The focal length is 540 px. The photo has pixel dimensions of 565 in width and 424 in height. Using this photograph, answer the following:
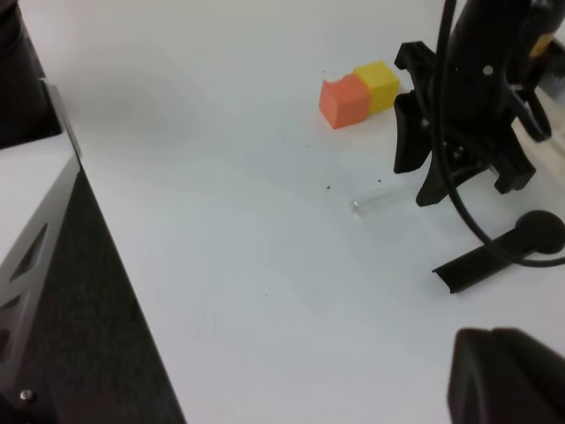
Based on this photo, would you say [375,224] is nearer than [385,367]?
No

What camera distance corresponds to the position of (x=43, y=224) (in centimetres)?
45.3

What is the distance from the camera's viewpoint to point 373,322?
0.42 meters

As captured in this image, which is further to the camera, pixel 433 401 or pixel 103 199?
pixel 103 199

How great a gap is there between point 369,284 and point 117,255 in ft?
0.68

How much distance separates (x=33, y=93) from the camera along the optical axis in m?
0.48

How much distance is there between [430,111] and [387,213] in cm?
12.4

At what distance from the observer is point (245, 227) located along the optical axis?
1.520ft

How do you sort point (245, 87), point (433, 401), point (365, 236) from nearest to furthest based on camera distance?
point (433, 401) < point (365, 236) < point (245, 87)

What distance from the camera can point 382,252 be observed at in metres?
0.46

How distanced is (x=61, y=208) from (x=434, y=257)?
32.5cm

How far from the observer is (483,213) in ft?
1.60

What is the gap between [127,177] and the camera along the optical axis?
0.49 m

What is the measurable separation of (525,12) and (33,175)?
39.4 centimetres

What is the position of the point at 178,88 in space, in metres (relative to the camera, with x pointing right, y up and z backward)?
(-0.097, 0.144, -0.559)

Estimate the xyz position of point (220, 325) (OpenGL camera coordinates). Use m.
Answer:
(-0.040, -0.075, -0.411)

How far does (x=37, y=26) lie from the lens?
602 millimetres

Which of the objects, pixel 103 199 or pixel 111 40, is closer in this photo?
pixel 103 199

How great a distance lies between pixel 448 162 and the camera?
1.293ft

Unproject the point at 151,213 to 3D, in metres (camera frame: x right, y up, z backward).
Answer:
(-0.105, 0.012, -0.465)

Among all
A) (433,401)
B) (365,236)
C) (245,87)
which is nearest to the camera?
(433,401)

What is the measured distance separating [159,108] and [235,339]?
0.849 ft

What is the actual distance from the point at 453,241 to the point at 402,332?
0.10 m
